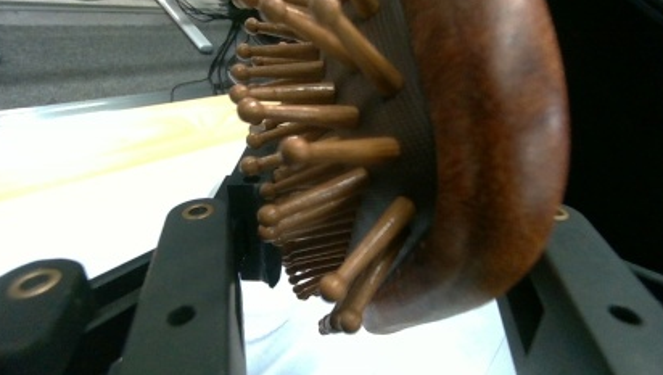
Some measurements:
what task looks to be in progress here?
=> The gripper seems to be grasping or holding a hairbrush.
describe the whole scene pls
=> A glossy brown wooden brush fills the middle and upper right of the view, with its round-tipped pins pointing left. Black gripper parts with brass-coloured fittings sit on both sides, over a bright white surface with a yellowish band. Grey flooring and some dark cables show at the top left, and the right side is very dark.
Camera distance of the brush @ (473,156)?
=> 53 mm
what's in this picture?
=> A close-up of a wooden hairbrush with ball-tipped wooden bristles, between the dark fingers of a gripper.
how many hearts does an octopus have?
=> An octopus has three hearts.
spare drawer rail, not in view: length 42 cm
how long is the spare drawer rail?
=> 42 cm
